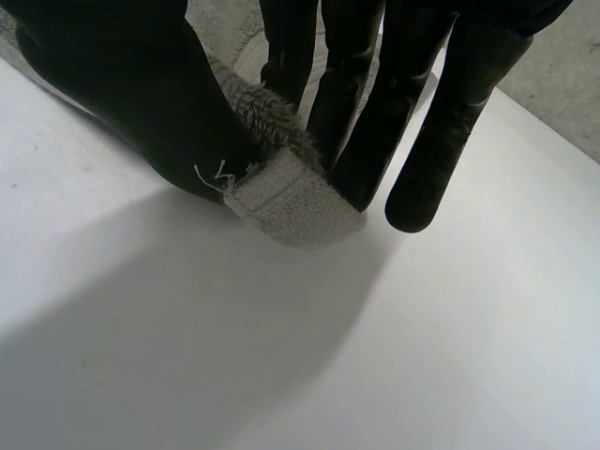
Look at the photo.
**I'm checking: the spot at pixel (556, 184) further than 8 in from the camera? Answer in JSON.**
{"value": true}

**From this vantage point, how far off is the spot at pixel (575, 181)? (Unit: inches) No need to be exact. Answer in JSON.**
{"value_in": 16}

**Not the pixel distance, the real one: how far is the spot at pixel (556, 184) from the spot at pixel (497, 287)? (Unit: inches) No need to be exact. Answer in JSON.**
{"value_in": 9}

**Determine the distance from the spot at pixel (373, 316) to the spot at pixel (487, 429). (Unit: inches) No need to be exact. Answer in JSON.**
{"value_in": 2}

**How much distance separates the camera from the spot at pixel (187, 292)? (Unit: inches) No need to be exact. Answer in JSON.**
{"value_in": 5}

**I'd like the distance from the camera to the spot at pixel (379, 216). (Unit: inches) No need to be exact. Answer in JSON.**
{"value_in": 8}

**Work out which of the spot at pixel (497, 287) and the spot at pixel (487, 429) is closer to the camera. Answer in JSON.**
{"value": "spot at pixel (487, 429)"}

